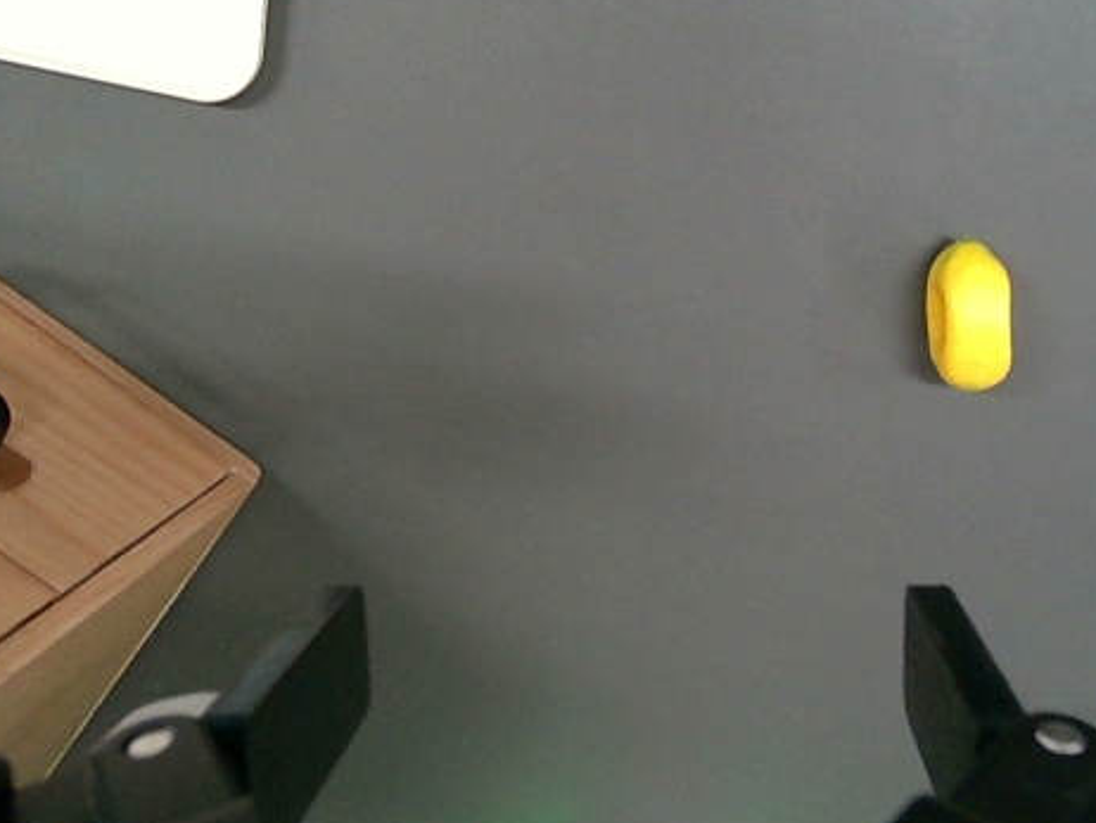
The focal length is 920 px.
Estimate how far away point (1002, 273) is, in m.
0.491
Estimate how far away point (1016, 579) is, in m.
0.569
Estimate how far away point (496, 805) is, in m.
0.627
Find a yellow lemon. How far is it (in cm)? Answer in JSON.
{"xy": [969, 326], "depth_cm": 48.4}
